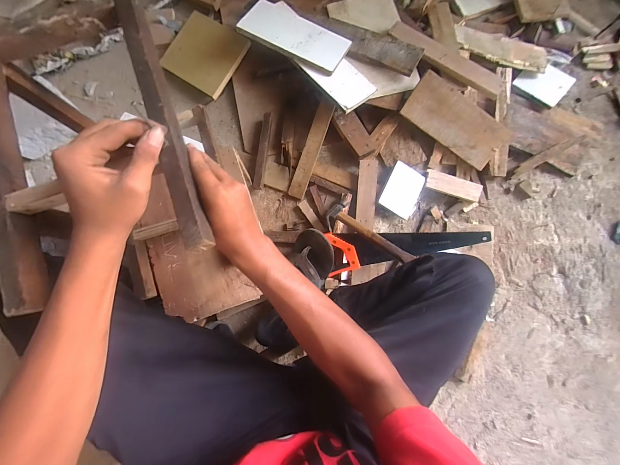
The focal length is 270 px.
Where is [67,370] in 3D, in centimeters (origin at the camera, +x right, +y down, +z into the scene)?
(-22.8, 13.0, 24.9)

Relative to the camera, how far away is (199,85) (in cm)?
78.3

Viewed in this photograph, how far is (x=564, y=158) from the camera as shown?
2.510ft

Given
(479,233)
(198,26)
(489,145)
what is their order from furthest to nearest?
(198,26) > (489,145) > (479,233)

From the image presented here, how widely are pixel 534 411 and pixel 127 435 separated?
95.0cm

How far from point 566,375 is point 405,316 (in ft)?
2.101

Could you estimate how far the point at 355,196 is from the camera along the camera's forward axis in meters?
0.741

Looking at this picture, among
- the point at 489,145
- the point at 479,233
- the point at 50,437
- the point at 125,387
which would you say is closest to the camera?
the point at 50,437

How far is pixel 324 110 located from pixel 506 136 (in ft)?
1.688

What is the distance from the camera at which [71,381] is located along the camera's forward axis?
0.253 metres

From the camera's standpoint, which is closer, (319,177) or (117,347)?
(117,347)

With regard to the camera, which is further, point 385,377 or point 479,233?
point 479,233

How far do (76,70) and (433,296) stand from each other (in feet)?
3.903

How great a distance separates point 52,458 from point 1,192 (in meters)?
0.271

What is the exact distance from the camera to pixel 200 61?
31.34 inches

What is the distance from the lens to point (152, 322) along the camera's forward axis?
396 millimetres

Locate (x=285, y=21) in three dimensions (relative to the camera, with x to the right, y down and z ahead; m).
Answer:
(-0.067, -0.583, 0.735)

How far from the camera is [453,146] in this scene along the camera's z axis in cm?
73.5

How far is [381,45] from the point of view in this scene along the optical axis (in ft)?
2.389

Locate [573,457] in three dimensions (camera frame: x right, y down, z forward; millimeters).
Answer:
(700, 599, 706)

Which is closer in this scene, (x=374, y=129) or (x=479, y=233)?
(x=479, y=233)

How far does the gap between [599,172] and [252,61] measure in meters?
1.090

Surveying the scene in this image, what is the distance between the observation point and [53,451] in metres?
0.244
